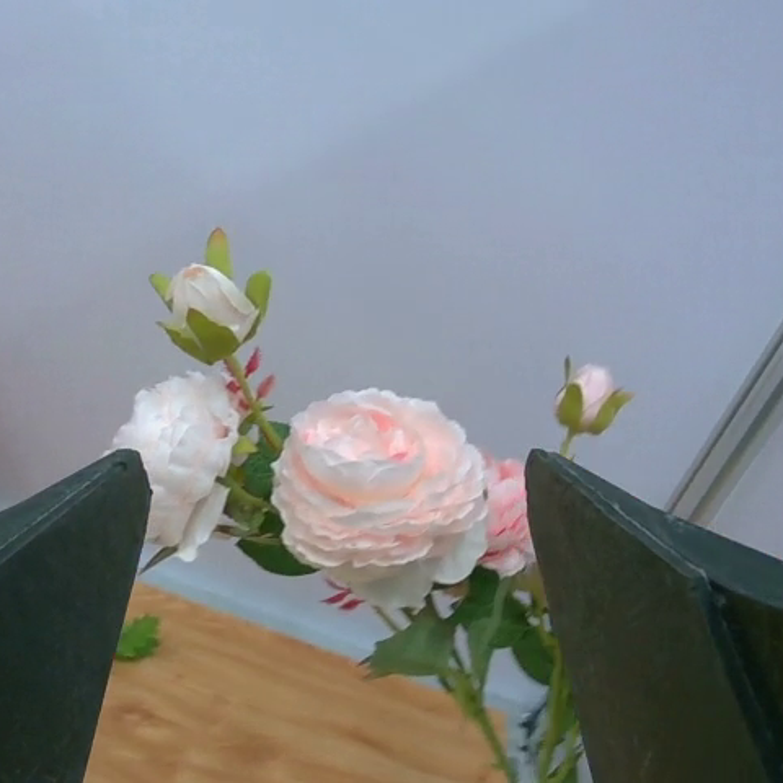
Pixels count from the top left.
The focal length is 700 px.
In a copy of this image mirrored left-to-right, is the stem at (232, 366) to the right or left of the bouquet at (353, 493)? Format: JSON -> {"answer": "right"}
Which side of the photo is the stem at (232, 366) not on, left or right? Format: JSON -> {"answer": "right"}
